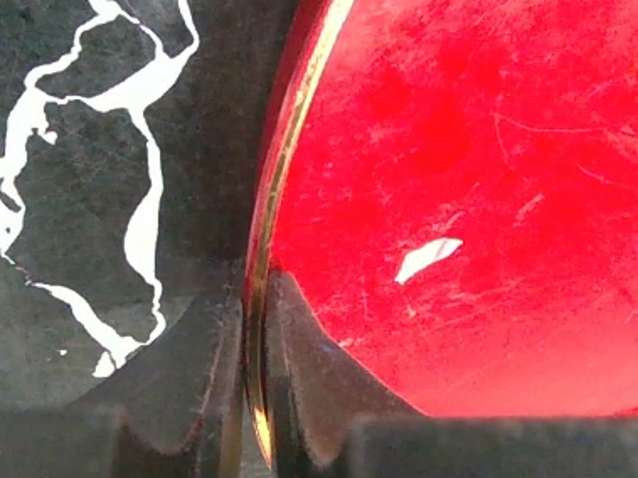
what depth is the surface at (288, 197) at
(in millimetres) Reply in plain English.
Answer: 133 millimeters, roughly.
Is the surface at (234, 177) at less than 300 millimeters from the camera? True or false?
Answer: true
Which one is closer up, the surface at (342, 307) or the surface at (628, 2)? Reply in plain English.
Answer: the surface at (628, 2)
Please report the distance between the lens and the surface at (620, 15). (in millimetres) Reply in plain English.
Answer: It's about 131 millimeters away.
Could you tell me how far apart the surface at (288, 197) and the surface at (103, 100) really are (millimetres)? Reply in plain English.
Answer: They're about 37 millimeters apart.
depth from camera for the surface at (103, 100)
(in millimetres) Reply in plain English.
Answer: Close to 116 millimeters.
